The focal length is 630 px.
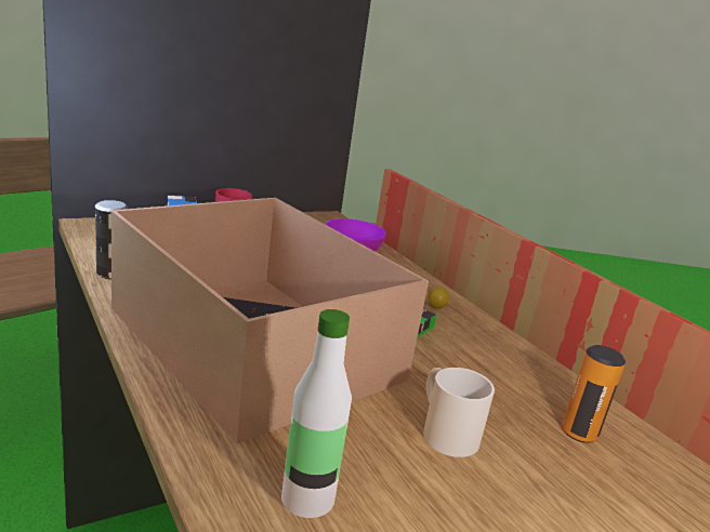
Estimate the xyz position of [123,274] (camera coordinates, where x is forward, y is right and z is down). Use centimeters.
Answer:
(97.9, -35.6, 1.3)

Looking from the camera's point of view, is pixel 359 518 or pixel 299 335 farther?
pixel 299 335

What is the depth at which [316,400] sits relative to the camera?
0.62m

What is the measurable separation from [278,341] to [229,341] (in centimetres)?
5.7

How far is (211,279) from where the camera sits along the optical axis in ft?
3.75

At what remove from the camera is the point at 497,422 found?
893 millimetres

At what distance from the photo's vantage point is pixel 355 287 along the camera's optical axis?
40.21 inches

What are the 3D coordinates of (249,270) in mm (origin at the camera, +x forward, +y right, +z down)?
(1191, -199, 9)

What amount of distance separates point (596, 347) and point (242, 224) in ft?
2.09

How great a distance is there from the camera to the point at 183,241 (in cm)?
107.7

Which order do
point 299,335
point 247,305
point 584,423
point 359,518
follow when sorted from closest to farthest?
point 359,518
point 299,335
point 584,423
point 247,305

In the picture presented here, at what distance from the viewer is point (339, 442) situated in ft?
2.14

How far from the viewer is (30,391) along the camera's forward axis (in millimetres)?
2227

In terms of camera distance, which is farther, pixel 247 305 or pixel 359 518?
pixel 247 305

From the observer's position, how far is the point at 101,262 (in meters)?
1.13

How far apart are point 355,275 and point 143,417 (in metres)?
0.39

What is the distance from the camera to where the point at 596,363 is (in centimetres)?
83.1

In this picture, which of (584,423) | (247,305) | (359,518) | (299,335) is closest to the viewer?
(359,518)

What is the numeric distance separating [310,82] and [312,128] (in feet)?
0.37

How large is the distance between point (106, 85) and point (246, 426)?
879 millimetres

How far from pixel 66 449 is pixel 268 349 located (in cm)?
112.4

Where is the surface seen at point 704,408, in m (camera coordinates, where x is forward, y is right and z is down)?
(1.016, 0.577, 0.236)
